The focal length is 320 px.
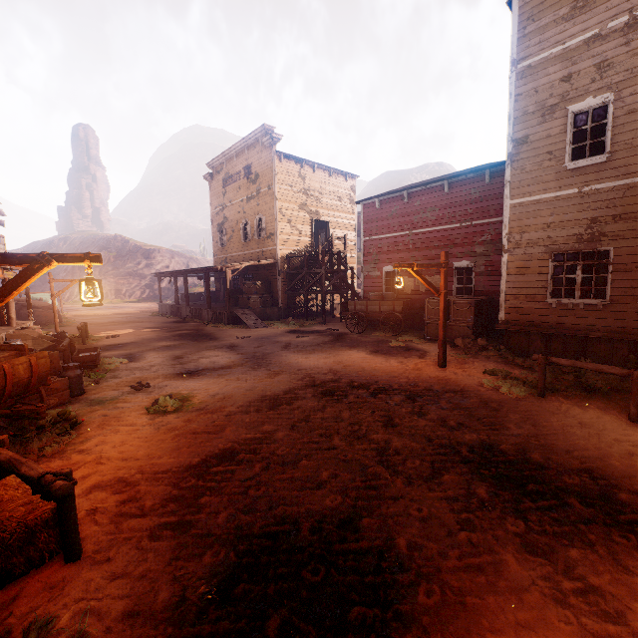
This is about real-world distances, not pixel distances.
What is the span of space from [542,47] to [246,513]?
45.2 feet

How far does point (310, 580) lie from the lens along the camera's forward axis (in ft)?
9.25

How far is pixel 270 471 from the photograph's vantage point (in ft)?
14.7

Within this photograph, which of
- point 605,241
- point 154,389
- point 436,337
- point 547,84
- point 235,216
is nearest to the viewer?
point 154,389

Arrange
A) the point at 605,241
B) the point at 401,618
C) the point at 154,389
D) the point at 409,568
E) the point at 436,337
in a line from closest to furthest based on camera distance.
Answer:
the point at 401,618
the point at 409,568
the point at 154,389
the point at 605,241
the point at 436,337

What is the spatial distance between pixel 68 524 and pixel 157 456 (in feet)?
6.44

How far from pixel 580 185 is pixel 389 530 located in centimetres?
1055

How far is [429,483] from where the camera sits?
4.13 meters

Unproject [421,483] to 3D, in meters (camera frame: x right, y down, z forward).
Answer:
(1.32, 2.13, 4.12)

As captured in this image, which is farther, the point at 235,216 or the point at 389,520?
the point at 235,216

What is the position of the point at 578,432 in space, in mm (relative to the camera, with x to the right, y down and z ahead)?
(4388, 1912, 5391)

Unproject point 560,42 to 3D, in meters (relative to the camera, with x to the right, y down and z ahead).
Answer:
(6.83, -7.82, 9.02)

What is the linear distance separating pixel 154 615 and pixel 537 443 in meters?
5.41

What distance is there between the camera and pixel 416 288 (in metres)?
16.3

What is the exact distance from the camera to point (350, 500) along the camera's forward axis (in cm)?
385

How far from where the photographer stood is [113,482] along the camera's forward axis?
14.1 ft

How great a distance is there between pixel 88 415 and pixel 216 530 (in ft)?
16.0

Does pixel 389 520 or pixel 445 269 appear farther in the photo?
pixel 445 269

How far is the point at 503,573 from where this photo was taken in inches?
113

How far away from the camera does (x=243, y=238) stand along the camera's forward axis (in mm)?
24594

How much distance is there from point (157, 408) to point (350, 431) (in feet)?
13.1

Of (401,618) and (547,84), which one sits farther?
(547,84)

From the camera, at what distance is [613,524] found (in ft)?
11.1
